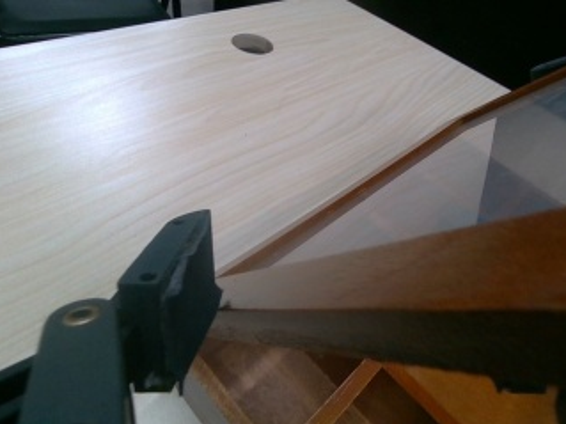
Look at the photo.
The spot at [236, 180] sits 0.298 m from the camera.
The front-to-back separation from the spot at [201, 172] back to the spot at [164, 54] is 0.104 m.
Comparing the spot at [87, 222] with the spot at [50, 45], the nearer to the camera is the spot at [87, 222].
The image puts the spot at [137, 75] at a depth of 0.364 m.
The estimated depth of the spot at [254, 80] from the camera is 0.398 m.
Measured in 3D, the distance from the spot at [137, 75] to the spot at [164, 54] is 0.051 m.
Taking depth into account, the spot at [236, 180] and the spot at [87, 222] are 0.108 m apart.
